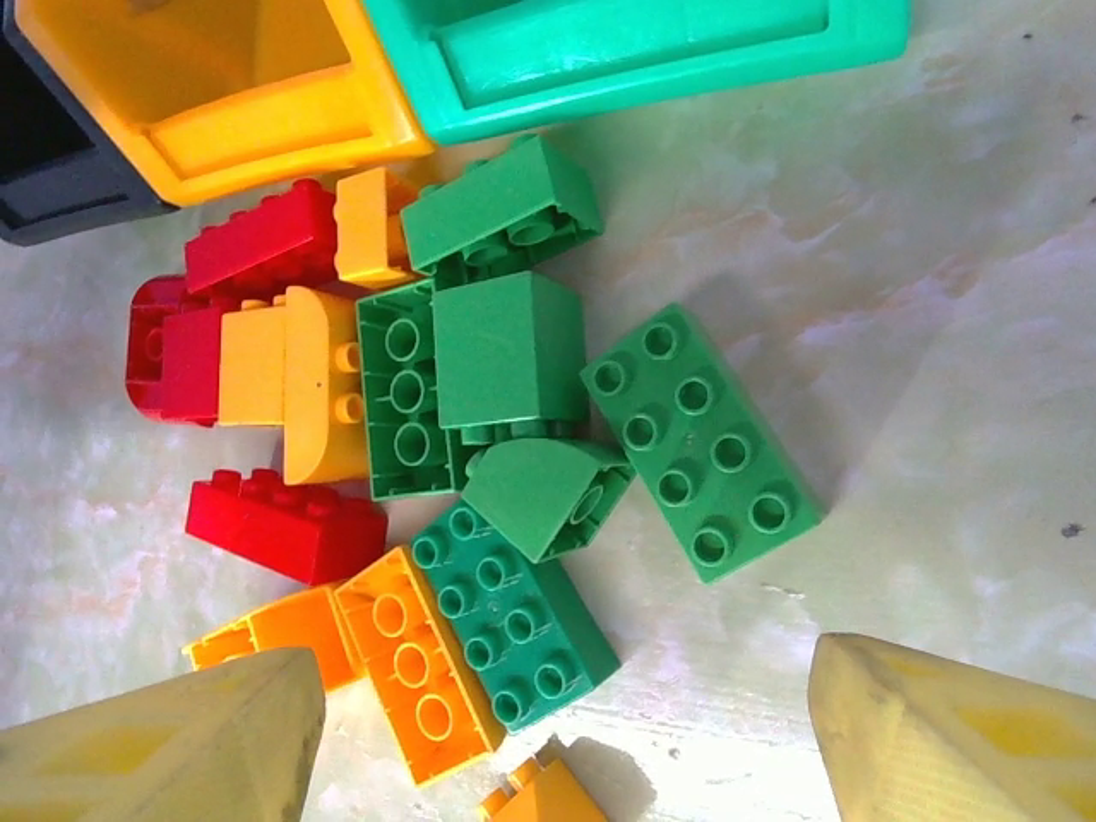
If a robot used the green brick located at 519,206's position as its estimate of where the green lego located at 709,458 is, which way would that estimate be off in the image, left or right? left
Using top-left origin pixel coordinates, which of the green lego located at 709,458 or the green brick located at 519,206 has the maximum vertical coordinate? the green lego
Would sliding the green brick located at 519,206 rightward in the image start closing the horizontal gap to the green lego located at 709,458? yes
